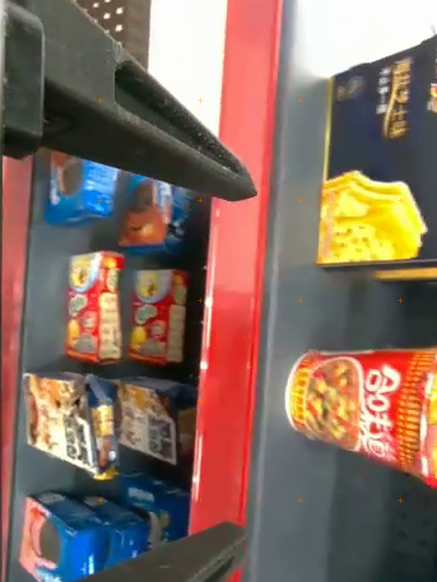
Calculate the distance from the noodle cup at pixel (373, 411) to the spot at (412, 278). 204 mm.
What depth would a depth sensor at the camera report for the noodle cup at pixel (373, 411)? 262 mm.
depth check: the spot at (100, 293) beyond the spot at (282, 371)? Yep.
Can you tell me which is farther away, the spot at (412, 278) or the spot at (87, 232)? The spot at (87, 232).
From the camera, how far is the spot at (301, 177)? 324 mm.
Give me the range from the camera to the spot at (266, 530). 299 mm.
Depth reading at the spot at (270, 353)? 297 mm.
